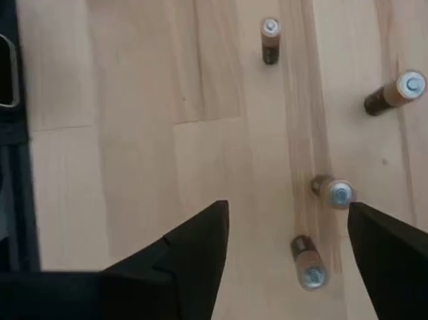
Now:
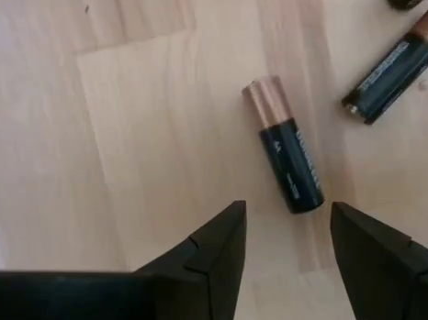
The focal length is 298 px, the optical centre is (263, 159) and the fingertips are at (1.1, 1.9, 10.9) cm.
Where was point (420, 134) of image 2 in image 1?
[382, 193]
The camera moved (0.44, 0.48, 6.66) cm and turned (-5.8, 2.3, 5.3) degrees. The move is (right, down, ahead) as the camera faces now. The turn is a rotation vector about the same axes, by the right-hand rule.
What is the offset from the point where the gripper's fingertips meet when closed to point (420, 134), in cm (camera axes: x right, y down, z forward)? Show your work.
In image 1: (382, 193)
Lens distortion: small
Without the rotation = (382, 193) rotated by (5.8, -2.3, -5.3) degrees = (369, 152)
Parallax in x = 369 - 420 = -51 px
Pixels from centre = 369 - 263 = 106 px
Depth = (focal length * move right - pixels from centre * move ahead) / parallax = (298 * 0.44 - 106 * 6.66) / (-51) = (131.12 - 705.96) / (-51) = -574.84 / (-51) = 11.3 cm
Right of the camera = (x - centre x) * depth / focal length = (420 - 263) * 11.3 / 298 = 6.0 cm
Down from the camera = (y - centre y) * depth / focal length = (134 - 159) * 11.3 / 298 = -0.9 cm
Offset = (right, down, depth) - fingertips = (6.0, -0.9, 11.3) - (1.1, 1.9, 10.9) = (4.9, -2.8, 0.4) cm
Between the fingers? no
